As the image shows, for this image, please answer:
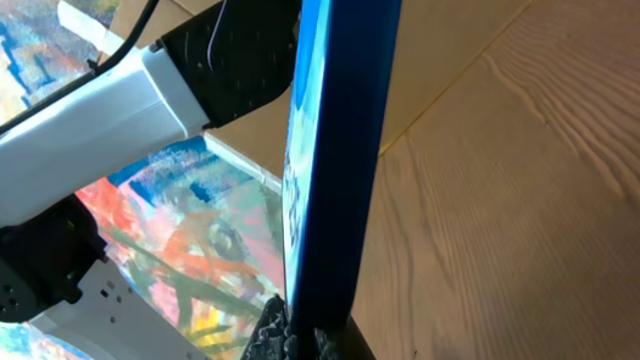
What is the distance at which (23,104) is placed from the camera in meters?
0.852

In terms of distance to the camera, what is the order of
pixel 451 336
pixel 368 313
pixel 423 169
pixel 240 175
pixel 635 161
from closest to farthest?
pixel 635 161
pixel 451 336
pixel 368 313
pixel 423 169
pixel 240 175

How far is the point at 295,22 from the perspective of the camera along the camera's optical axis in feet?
0.645

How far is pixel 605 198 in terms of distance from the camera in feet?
1.181

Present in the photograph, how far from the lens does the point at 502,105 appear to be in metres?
0.575

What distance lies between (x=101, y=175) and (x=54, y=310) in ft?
0.418

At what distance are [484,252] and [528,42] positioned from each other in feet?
1.178

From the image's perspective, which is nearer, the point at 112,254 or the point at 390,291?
the point at 390,291

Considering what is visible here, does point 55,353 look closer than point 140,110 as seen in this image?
No

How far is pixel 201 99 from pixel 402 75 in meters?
0.608

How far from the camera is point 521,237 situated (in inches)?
16.29

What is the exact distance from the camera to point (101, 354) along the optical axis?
12.49 inches

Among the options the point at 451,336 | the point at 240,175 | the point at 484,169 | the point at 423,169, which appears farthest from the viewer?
the point at 240,175

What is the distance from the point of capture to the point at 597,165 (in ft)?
1.265

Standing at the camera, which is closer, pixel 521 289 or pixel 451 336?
pixel 521 289

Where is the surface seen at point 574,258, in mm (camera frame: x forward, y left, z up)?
(352, -218, -67)

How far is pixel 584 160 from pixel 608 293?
0.143 m

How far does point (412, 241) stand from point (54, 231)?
0.439 m

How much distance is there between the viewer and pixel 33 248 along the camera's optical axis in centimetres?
28.0

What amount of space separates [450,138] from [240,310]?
83.1 cm

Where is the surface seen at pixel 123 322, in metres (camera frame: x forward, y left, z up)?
(0.335, 0.173, -0.125)

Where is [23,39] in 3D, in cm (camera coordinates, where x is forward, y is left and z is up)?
(78.1, 62.0, 29.4)

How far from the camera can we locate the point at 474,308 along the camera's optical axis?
41.1cm
